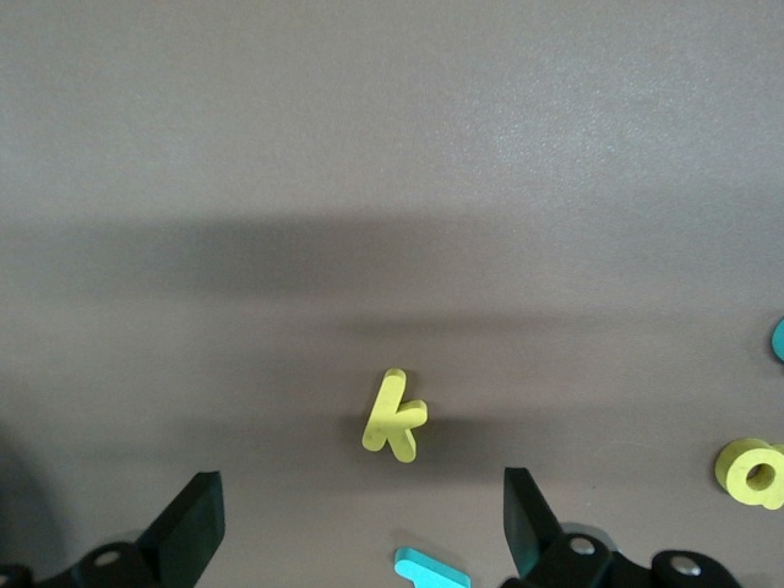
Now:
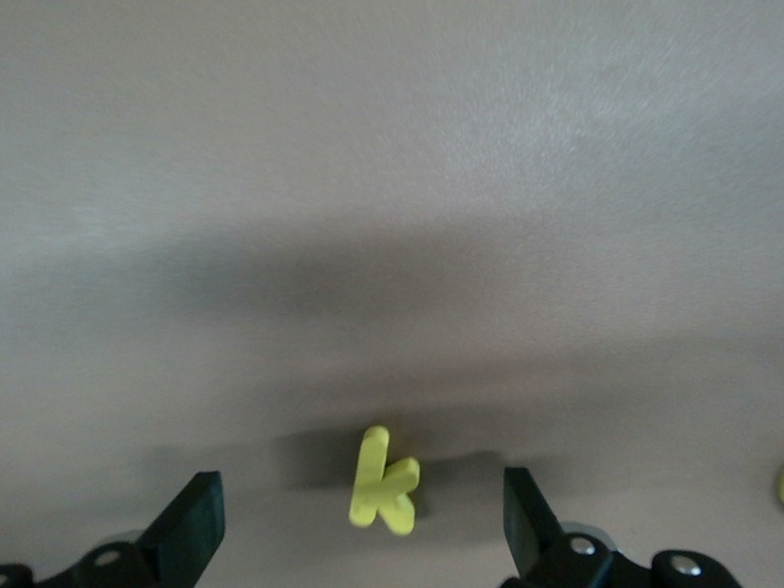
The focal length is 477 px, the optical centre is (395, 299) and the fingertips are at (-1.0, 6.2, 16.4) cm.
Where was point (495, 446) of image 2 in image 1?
[490, 399]
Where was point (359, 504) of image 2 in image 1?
[372, 432]
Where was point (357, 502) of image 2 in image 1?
[369, 431]
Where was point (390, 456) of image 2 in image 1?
[405, 395]
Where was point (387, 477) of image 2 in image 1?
[400, 412]
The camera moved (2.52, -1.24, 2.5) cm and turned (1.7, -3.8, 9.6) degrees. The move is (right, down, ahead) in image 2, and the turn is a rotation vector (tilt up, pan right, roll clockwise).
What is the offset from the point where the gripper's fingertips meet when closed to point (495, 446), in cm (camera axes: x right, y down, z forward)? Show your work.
In image 1: (490, 399)
Lens distortion: small
With the camera's turn undone = (490, 399) rotated by (-1.7, 3.8, -9.6) degrees = (541, 395)
Parallax in y = 395 - 446 = -51 px
Pixels from centre = 395 - 299 = 96 px
Depth = (focal length * move down - pixels from centre * move ahead) / parallax = (477 * (-1.24) - 96 * 2.5) / (-51) = (-591.48 - 240) / (-51) = -831.48 / (-51) = 16.3 cm
Right of the camera = (x - centre x) * depth / focal length = (495 - 395) * 16.3 / 477 = 3.4 cm
Down from the camera = (y - centre y) * depth / focal length = (446 - 299) * 16.3 / 477 = 5.0 cm
From the fingertips = (right, down, depth) - fingertips = (3.4, 5.0, 16.3) - (-1.0, 6.2, 16.4) = (4.4, -1.2, -0.1) cm
Is that point where the fingertips would close? maybe
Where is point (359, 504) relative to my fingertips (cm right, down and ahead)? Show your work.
In image 1: (372, 432)
Lens distortion: small
With the camera's turn undone = (372, 432) rotated by (-1.7, 3.8, -9.6) degrees = (427, 447)
Parallax in x = 427 - 359 = 68 px
Pixels from centre = 427 - 395 = 32 px
Depth = (focal length * move right - pixels from centre * move ahead) / parallax = (477 * 2.52 - 32 * 2.5) / 68 = (1202.04 - 80) / 68 = 1122.04 / 68 = 16.5 cm
Right of the camera = (x - centre x) * depth / focal length = (359 - 395) * 16.5 / 477 = -1.2 cm
Down from the camera = (y - centre y) * depth / focal length = (504 - 299) * 16.5 / 477 = 7.1 cm
From the fingertips = (right, down, depth) - fingertips = (-1.2, 7.1, 16.5) - (-1.0, 6.2, 16.4) = (-0.2, 0.9, 0.1) cm
Is that point where the fingertips would close? yes
